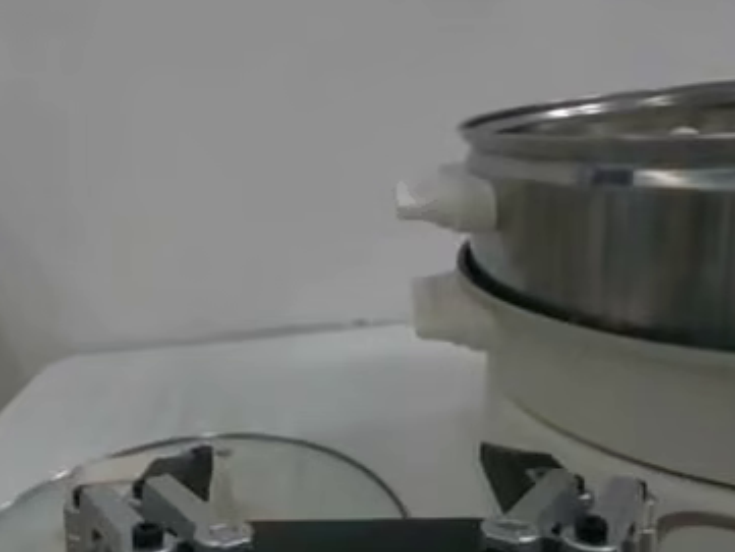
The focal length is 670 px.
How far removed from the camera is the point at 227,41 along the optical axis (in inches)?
24.43

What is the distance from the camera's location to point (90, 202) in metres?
0.652

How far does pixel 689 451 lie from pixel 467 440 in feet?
0.747

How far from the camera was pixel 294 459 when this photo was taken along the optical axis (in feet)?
1.495

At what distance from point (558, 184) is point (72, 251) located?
548 millimetres

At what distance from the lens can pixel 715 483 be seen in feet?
0.845

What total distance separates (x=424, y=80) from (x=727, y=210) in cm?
45.6

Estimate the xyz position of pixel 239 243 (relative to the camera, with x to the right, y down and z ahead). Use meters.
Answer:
(-0.132, -0.033, 0.674)

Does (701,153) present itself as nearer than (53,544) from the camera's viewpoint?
Yes

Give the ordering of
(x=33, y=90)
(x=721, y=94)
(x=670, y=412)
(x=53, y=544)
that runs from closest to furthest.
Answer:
(x=670, y=412), (x=53, y=544), (x=721, y=94), (x=33, y=90)

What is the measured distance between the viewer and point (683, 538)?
0.262 meters

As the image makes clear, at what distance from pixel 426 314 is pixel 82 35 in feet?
1.518

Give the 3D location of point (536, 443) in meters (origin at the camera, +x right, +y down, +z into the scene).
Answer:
(0.078, 0.078, 0.315)

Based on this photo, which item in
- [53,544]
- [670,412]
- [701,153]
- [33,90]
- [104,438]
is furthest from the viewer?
[33,90]

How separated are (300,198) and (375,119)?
10.6 centimetres

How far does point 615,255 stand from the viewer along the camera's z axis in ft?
0.823

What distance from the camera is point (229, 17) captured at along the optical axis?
0.614 meters

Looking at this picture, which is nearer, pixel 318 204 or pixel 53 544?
pixel 53 544

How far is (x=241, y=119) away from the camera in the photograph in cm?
64.0

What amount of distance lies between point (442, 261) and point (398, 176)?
0.100 metres

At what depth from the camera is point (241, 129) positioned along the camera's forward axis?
2.111 ft

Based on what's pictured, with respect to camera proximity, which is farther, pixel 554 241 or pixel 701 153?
pixel 554 241

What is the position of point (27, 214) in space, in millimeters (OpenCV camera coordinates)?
(-344, -62, 650)
